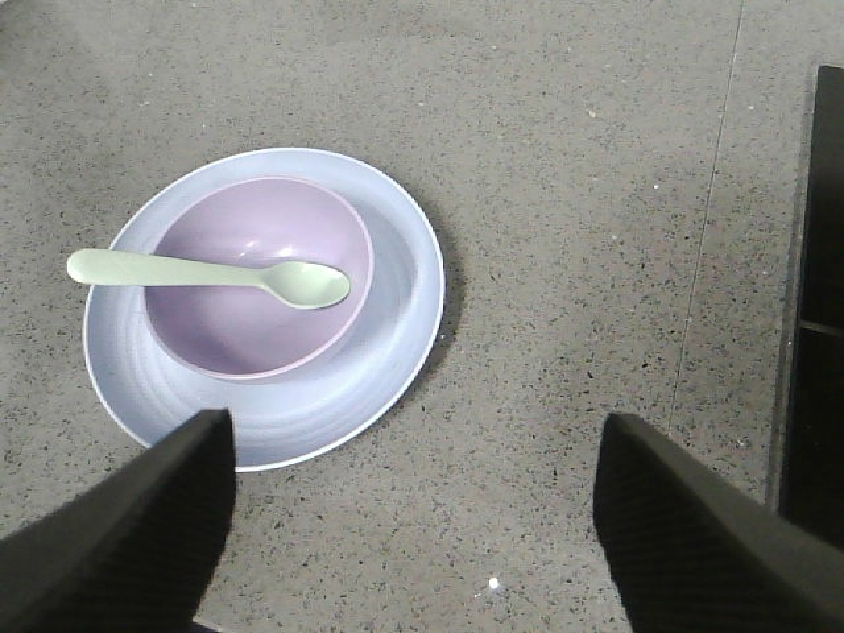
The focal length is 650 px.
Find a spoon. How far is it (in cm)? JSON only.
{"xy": [303, 284], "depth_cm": 40.7}
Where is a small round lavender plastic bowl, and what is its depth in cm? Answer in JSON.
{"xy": [230, 332], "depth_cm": 40.2}
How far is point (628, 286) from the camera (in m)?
0.413
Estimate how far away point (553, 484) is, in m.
0.360
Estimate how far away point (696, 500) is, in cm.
8.7
